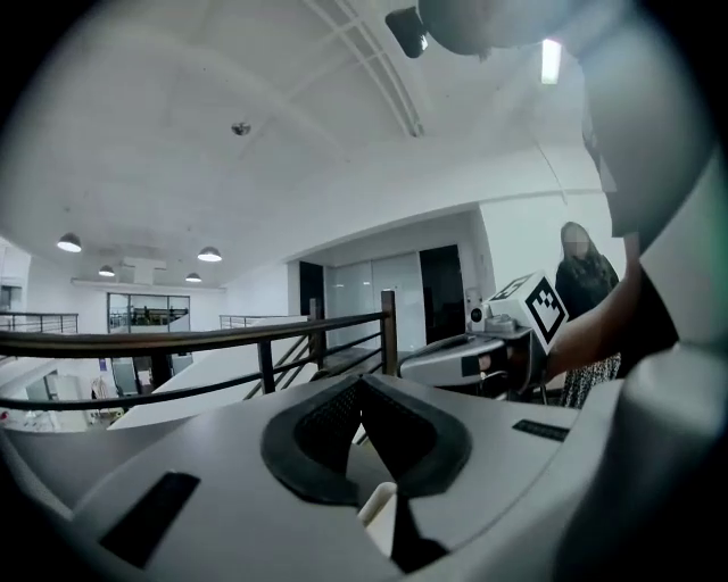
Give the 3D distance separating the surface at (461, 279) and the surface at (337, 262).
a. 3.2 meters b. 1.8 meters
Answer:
a
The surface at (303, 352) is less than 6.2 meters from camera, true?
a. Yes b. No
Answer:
a
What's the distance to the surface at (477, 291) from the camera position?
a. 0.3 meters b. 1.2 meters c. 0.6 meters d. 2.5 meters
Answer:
d
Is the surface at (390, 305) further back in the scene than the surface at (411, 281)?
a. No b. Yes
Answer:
a
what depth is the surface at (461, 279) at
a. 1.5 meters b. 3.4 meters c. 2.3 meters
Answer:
b
